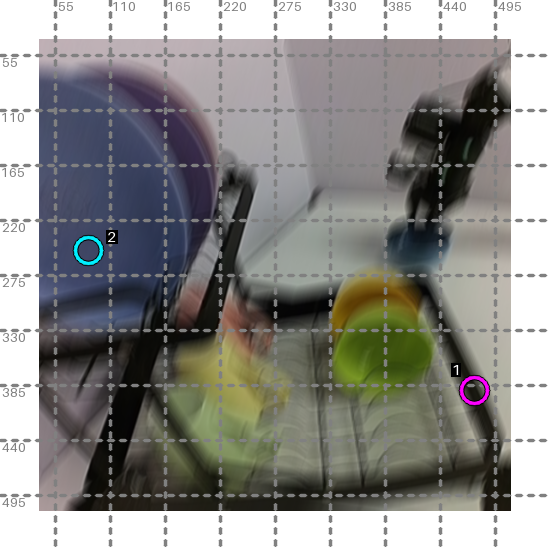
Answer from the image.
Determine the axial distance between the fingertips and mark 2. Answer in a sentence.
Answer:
Ignoring sideways offset, mark 2 is ahead of the fingertips along the tool axis by 182 millimetres.
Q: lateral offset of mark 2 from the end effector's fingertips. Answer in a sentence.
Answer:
The horizontal offset in the image from the tool tip to mark 2 is 171 millimetres to the left.
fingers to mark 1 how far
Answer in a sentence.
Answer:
From the fingertips, the distance to mark 1 comes to 315 millimetres.
